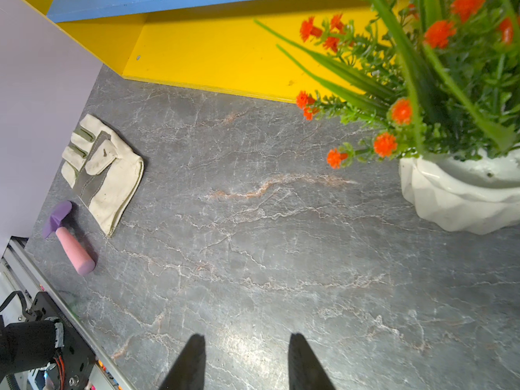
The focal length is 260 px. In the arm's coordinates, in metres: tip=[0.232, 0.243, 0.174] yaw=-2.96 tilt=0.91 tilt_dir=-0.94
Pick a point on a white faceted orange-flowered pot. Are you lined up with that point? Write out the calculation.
White faceted orange-flowered pot: at (462, 206)
Going straight down, the gripper lands at: (334, 320)
Offset right in the image ≈ 0.092 m
Offset up in the image ≈ 0.065 m
Image right, in the arm's axes = (cos(yaw), sin(yaw)) = (cos(-2.96), sin(-2.96)) = (-0.984, -0.181)
Image up, in the arm's axes = (-sin(yaw), cos(yaw)) = (0.181, -0.984)
Move = offset right × image right + offset up × image up = 0.092 × (-0.984, -0.181) + 0.065 × (0.181, -0.984) = (-0.079, -0.081) m
Target = tip + move = (0.232, 0.243) + (-0.079, -0.081) = (0.153, 0.162) m
Length of the move = √((-0.079)² + (-0.081)²) = 0.113 m
Lined up (within 0.02 m)? 0.113 ≥ 0.02, so no
